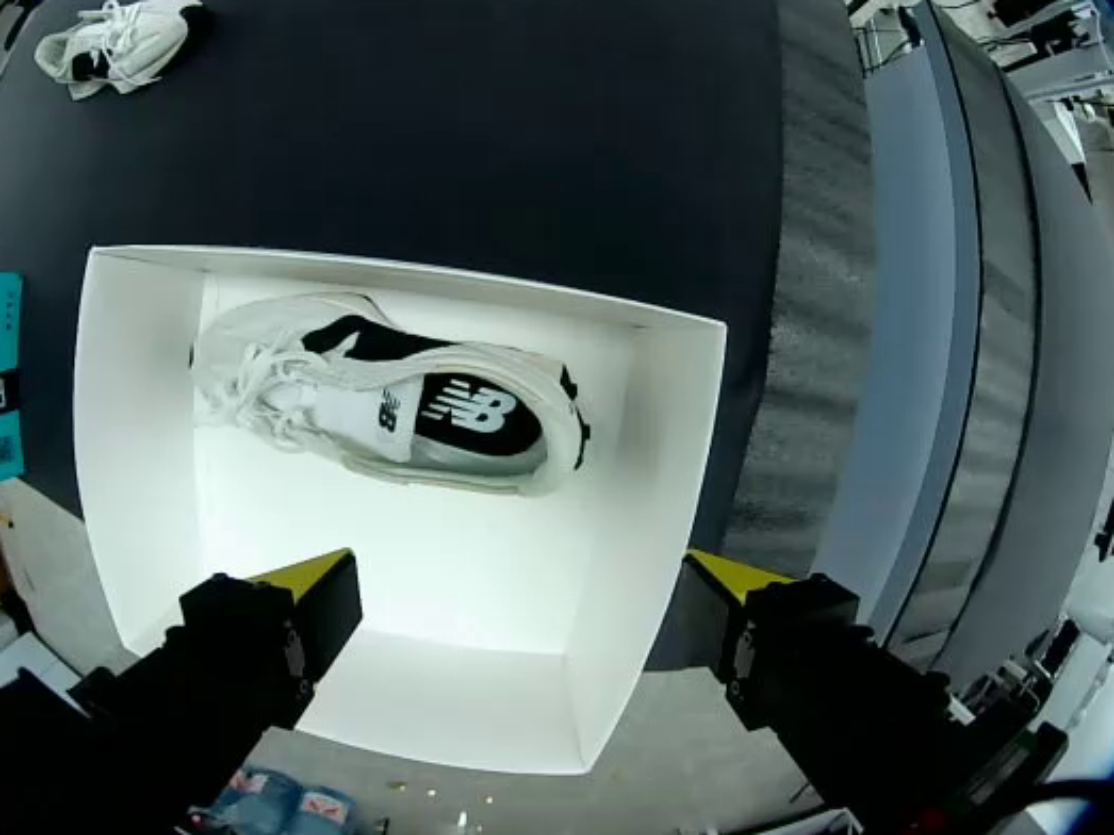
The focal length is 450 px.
If a divider is placed between the white shoebox and the shoe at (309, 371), on which side of it in the image does the shoe end up, right or left?
Left
The arm nudges the white shoebox directly toward the shoe. In which image direction does the white shoebox move, left or right?
Left
Does a leftward nudge carry the tongue toward the centre or away from the centre of the image?
Away from the centre
